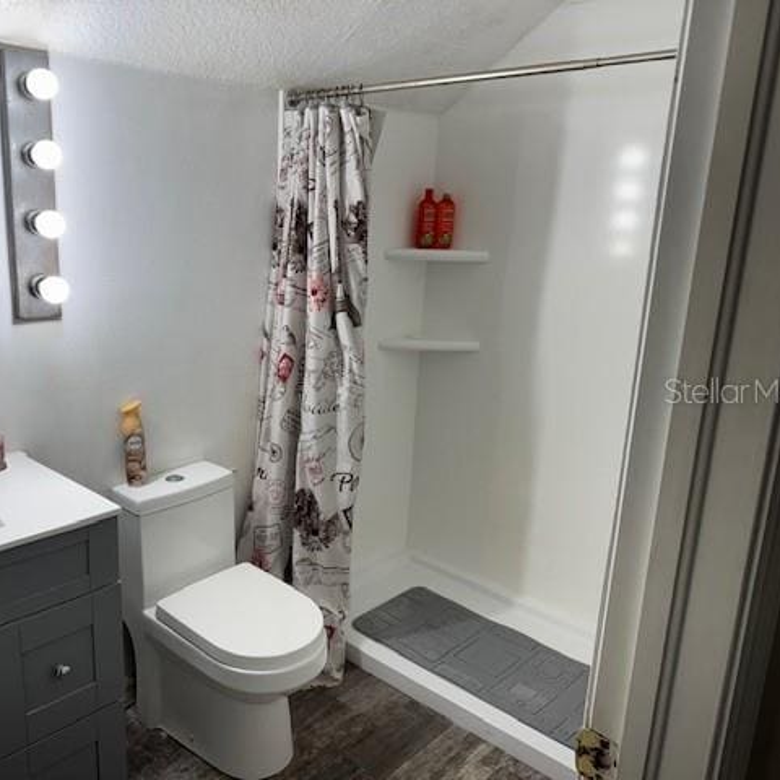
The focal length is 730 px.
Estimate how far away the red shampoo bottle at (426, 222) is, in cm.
279.1
